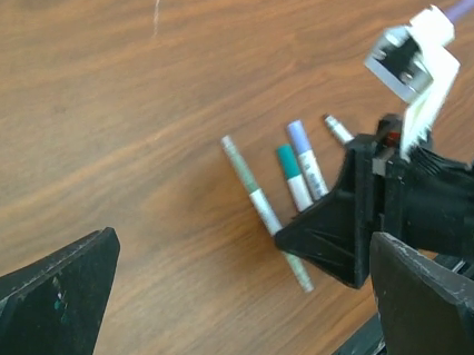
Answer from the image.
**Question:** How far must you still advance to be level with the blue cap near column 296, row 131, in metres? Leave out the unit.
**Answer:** 0.22

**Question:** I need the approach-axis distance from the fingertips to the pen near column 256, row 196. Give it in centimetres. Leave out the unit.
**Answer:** 15

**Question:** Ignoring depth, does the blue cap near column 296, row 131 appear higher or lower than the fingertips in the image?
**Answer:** higher

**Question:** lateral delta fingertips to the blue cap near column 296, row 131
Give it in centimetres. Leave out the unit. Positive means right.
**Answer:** 4

